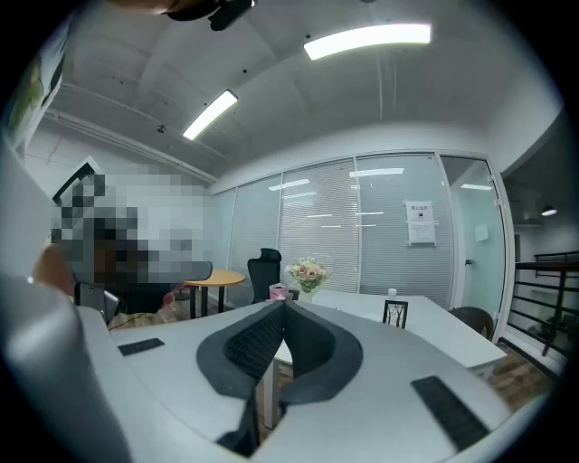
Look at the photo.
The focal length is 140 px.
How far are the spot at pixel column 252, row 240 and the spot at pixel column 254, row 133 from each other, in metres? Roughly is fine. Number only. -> 2.39
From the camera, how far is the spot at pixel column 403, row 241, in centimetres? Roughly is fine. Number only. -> 119
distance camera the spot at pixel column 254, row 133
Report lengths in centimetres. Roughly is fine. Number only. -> 260
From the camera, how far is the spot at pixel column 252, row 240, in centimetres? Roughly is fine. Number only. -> 219
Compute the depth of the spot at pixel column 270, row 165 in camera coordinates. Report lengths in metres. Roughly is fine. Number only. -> 2.27
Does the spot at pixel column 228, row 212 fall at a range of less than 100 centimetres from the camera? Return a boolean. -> False
